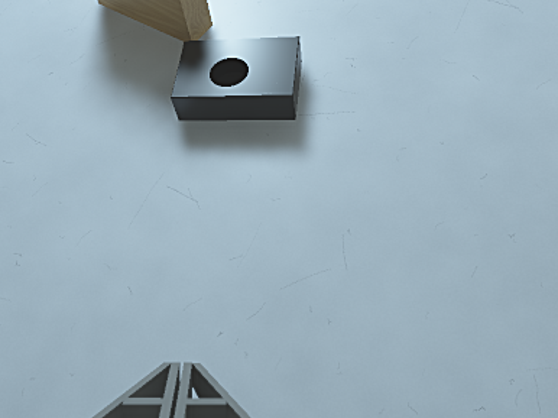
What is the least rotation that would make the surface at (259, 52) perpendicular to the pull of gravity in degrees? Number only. 0
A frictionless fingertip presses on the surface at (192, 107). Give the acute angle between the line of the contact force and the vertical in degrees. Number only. 90
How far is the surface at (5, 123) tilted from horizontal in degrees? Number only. 0
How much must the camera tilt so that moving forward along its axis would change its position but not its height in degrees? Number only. 57
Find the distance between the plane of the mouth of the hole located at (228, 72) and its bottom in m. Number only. 0.010
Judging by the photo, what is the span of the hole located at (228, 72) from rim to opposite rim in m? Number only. 0.020
